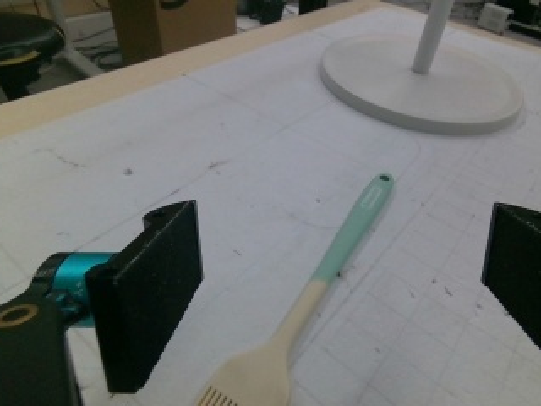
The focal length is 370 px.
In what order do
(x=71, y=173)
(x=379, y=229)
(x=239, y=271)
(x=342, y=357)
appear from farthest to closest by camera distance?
(x=71, y=173) → (x=379, y=229) → (x=239, y=271) → (x=342, y=357)

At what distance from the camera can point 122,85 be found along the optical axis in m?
0.344

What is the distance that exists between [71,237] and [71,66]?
1.800 metres

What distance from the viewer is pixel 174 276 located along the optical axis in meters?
0.088

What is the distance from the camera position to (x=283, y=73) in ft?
1.237

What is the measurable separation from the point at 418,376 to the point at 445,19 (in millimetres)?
318

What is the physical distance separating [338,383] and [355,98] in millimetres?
248

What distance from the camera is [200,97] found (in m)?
0.333

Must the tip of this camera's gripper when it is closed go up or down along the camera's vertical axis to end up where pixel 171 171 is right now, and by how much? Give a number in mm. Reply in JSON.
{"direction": "up", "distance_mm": 29}

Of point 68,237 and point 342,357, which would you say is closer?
point 342,357

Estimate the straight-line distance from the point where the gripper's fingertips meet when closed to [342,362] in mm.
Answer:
81

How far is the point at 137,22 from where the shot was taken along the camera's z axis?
162.0 centimetres

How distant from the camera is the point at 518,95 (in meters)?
0.344

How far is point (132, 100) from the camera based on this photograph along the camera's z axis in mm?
324

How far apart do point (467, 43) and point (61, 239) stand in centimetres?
53.2

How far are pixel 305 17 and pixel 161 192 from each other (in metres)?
0.410

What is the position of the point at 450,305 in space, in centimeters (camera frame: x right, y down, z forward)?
(9.4, 5.3, 18.3)

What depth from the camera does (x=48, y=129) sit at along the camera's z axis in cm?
28.6

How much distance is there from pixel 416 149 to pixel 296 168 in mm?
103

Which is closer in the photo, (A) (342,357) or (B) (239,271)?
(A) (342,357)

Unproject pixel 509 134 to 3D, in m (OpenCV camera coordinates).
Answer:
(0.215, -0.062, 0.309)

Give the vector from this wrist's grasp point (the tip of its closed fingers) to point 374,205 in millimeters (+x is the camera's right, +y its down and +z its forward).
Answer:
(46, -6, 118)

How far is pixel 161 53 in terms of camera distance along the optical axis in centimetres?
164.4

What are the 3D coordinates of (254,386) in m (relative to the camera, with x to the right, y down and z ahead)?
(-0.006, 0.076, 0.154)

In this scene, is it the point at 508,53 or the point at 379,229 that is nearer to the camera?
the point at 379,229

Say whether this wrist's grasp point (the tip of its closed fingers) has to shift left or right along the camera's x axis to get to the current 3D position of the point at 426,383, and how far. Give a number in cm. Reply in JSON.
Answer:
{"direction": "right", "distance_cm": 4.8}

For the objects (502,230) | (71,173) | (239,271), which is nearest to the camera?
(502,230)
